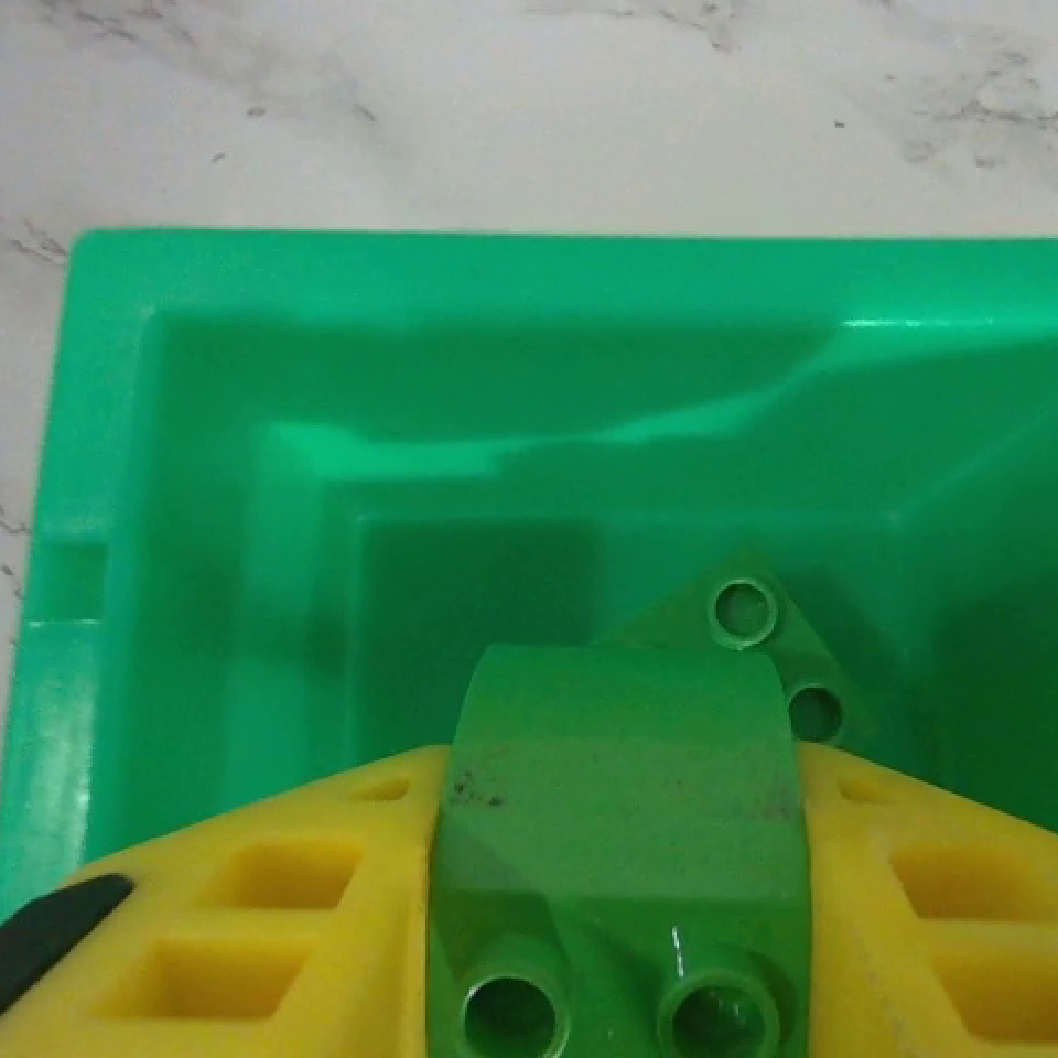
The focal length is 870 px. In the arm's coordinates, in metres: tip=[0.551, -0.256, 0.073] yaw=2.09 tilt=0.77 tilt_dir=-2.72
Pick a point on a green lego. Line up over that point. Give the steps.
Green lego: pixel (627, 816)
Where the gripper would land: (620, 794)
Gap right in the image: about -0.002 m
Gap up in the image: about -0.001 m
Image right, in the arm's axes = (cos(yaw), sin(yaw)) = (cos(2.09), sin(2.09)) = (-0.496, 0.868)
Image up, in the arm's axes = (-sin(yaw), cos(yaw)) = (-0.868, -0.496)
Move = gap right * image right + gap up * image up = -0.002 * (-0.496, 0.868) + (-0.001) * (-0.868, -0.496) = (0.002, -0.001) m
Goal = tip + move = (0.551, -0.256) + (0.002, -0.001) = (0.553, -0.257) m
Length of the move = sqrt(0.002^2 + (-0.001)^2) = 0.002 m
Lined up to begin with (within 0.02 m)? 0.002 < 0.02, so yes
